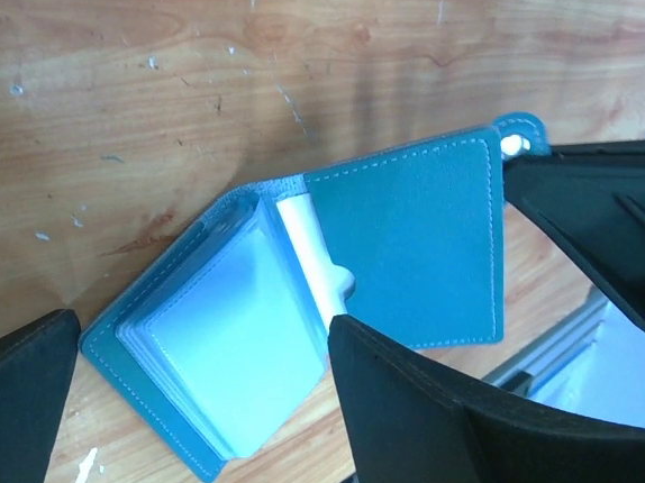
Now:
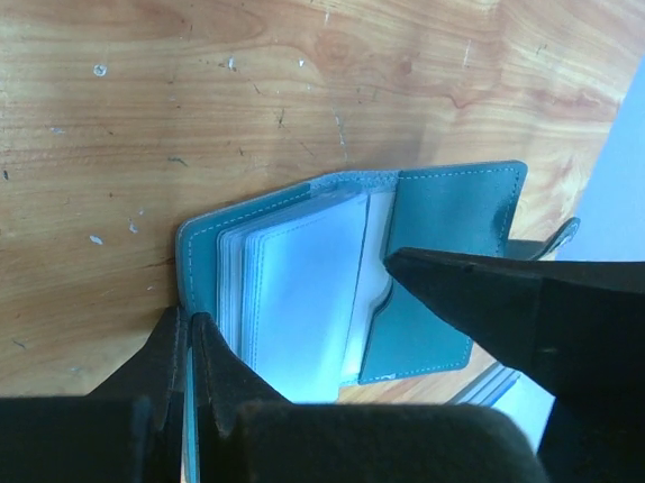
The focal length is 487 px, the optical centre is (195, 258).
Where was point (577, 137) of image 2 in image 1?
[623, 75]
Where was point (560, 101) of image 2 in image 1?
[588, 39]
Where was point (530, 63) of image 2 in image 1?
[534, 5]
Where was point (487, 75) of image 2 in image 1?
[474, 27]
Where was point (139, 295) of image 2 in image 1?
[97, 283]
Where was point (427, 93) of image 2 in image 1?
[396, 57]
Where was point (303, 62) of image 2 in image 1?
[234, 49]
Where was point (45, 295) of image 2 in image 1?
[2, 289]
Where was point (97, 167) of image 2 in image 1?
[30, 174]
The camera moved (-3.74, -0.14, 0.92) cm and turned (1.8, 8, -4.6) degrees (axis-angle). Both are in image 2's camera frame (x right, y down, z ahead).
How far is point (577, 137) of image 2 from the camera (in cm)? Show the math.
Same point in image 1: (623, 75)
Lens distortion: too large to triangulate
Estimated depth ≈ 38.9 cm
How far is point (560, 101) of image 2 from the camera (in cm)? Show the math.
Same point in image 1: (588, 39)
Lens distortion: too large to triangulate
Estimated depth ≈ 32.7 cm
